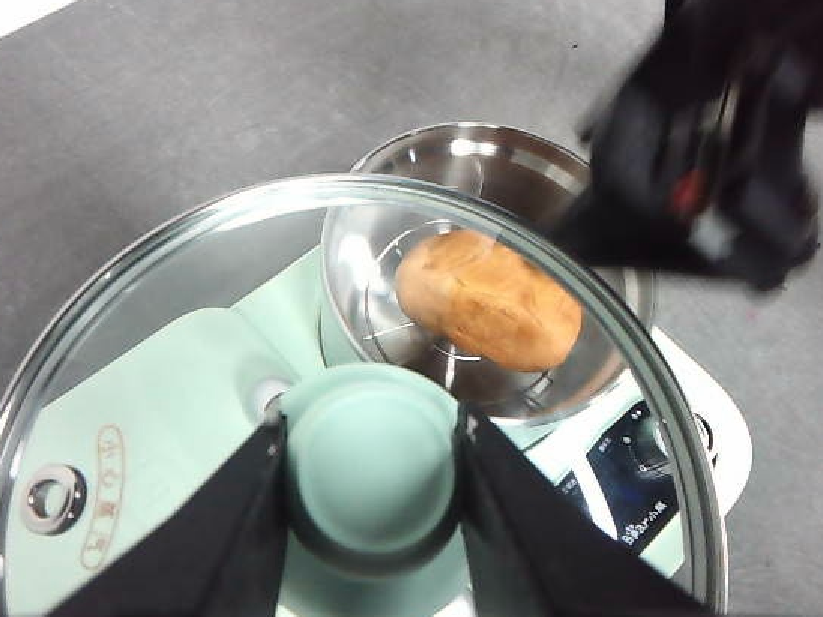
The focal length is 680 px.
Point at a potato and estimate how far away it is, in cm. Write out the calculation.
Location: (467, 288)
Edge pixels: (408, 254), (571, 349)
Size in the image = √((571 - 408)² + (349 - 254)²) = 189 px
True size ≈ 8.7 cm
Depth = focal length × true size / size in the image = 680 × 8.7 / 189 = 31.3 cm
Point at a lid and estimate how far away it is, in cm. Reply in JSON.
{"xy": [167, 358], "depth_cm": 34.3}
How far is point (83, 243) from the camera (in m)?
0.455
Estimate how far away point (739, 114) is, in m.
0.234
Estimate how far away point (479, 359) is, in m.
0.322
